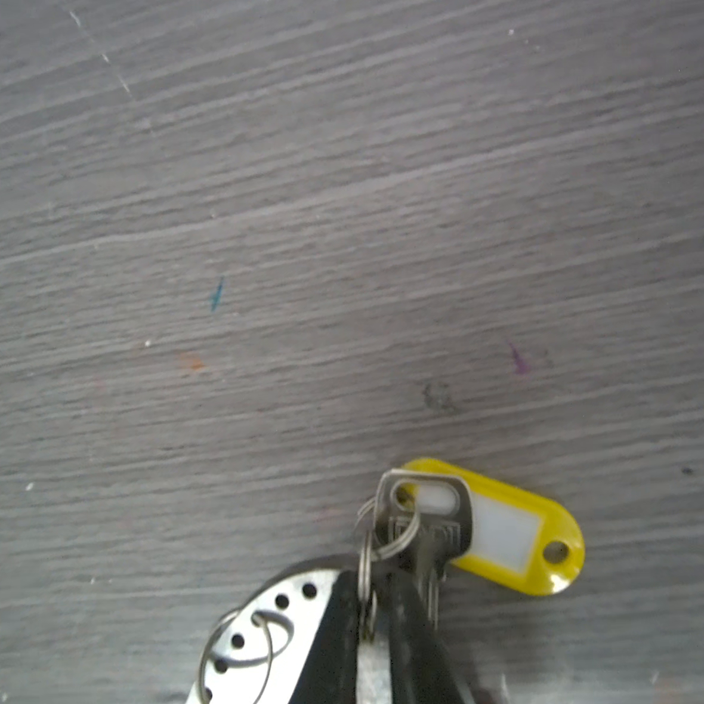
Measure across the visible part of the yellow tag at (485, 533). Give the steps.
True span ≈ 2.2 cm
Opposite edges: (472, 572), (504, 483)
Apparent span = √((504 - 472)² + (572 - 483)²) = 95 px
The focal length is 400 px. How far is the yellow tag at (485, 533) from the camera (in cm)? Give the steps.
Distance from the camera = focal length · true span / apparent span = 400 · 2.2 / 95 = 9.3 cm
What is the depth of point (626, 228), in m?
0.10
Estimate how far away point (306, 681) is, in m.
0.06
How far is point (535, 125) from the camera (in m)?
0.11
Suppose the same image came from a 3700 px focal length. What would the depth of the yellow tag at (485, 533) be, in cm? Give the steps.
Distance from the camera = focal length · true span / apparent span = 3700 · 2.2 / 95 = 85.7 cm
